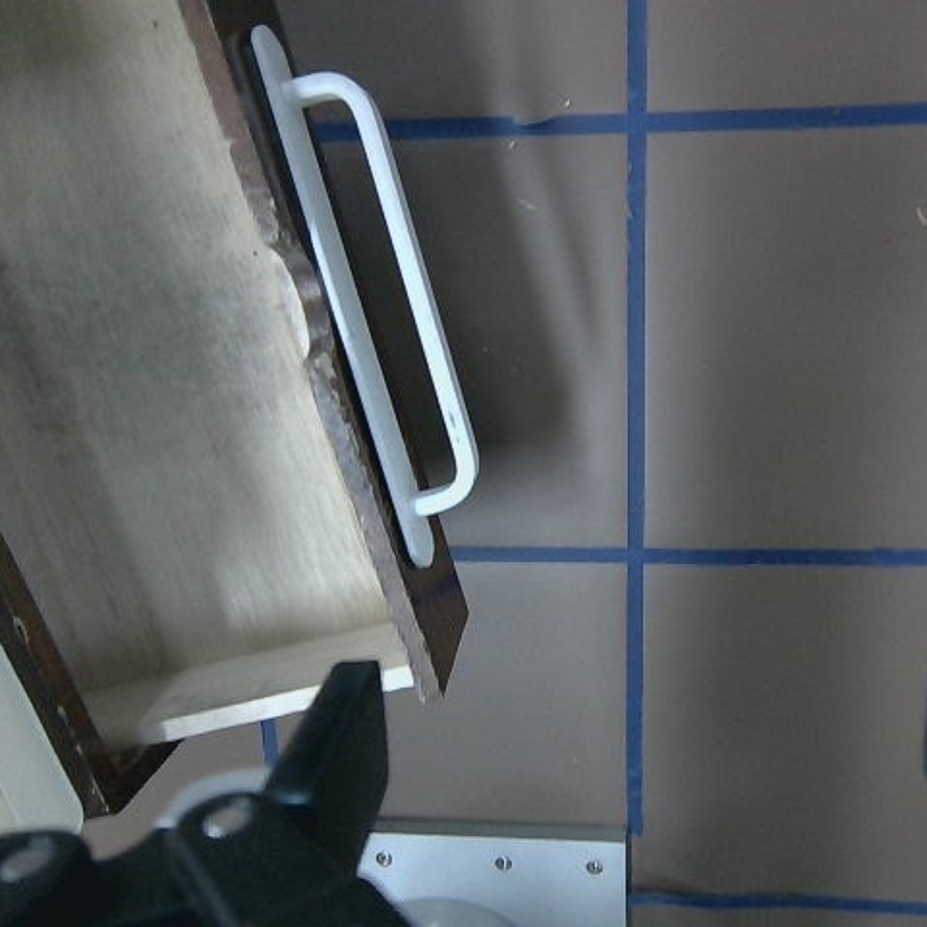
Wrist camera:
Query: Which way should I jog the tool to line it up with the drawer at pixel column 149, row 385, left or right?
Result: Left, as far as I can tell.
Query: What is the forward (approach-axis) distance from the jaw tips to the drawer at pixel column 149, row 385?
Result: The drawer at pixel column 149, row 385 is 23 cm ahead.
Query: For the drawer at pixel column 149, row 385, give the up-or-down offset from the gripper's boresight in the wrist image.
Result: 2 cm up relative to the gripper axis.
